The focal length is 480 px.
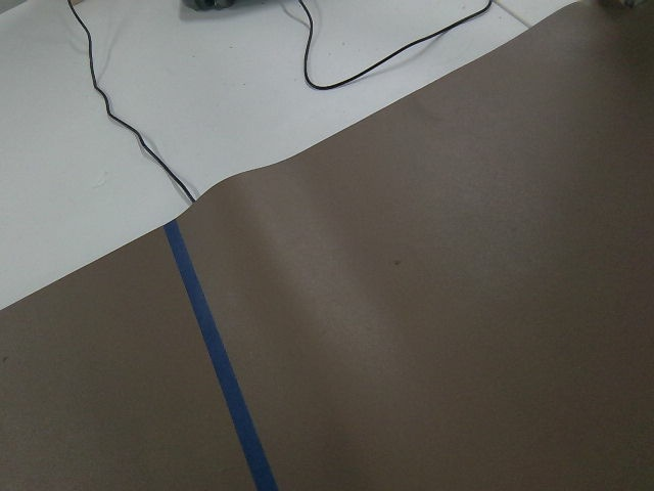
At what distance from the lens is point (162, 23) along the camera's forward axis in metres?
0.66

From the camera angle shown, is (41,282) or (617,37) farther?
(41,282)

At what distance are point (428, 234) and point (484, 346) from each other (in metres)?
0.07

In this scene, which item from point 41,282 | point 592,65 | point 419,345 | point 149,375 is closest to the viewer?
point 419,345

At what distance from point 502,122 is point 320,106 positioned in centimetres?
24.2

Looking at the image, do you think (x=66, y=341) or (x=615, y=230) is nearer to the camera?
(x=615, y=230)

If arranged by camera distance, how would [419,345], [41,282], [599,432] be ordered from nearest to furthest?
[599,432]
[419,345]
[41,282]

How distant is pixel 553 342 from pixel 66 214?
0.49 metres

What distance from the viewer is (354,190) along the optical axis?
0.32m

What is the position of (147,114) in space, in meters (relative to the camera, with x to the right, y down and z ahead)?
(-0.217, -0.162, 0.572)

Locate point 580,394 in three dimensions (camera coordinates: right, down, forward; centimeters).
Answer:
(12.3, 7.1, 23.1)

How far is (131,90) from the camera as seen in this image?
60.2cm

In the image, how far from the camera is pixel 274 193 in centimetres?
33.3

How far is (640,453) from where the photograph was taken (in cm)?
21.3

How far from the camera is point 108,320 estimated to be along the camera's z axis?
0.31 meters

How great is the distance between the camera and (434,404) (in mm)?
242

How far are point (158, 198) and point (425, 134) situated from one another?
299mm

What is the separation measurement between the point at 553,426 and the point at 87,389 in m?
0.26

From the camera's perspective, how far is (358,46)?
1.819 feet

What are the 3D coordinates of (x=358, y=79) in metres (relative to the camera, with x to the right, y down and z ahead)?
(0.034, -0.187, 0.527)

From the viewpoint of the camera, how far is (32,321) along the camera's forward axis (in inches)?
12.70

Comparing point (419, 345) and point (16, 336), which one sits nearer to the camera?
point (419, 345)

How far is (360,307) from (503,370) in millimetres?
84
